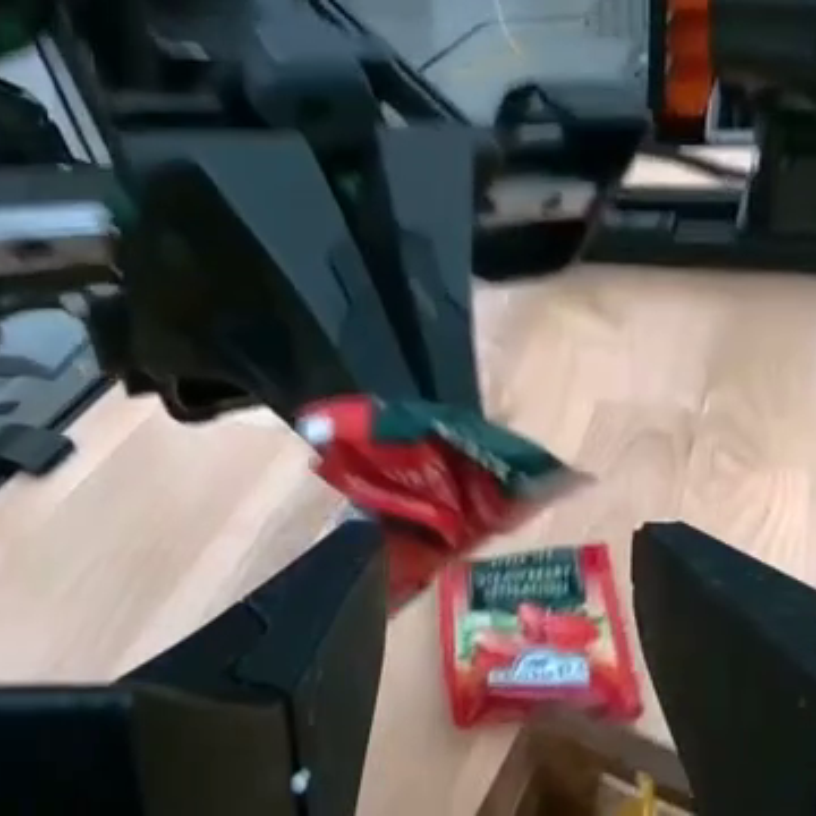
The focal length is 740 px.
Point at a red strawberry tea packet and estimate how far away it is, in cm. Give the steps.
Pixel: (533, 626)
Edge pixels: (443, 651), (623, 630)
Size in the image = sqrt((623 - 443)**2 + (651 - 630)**2) = 181 px
True size ~ 6.2 cm
Depth = focal length * true size / size in the image = 740 * 6.2 / 181 = 25.3 cm
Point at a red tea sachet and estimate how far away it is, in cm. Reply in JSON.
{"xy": [431, 468], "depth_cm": 11.4}
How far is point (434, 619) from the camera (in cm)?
27.1
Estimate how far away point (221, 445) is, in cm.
37.3
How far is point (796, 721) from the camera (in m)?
0.065
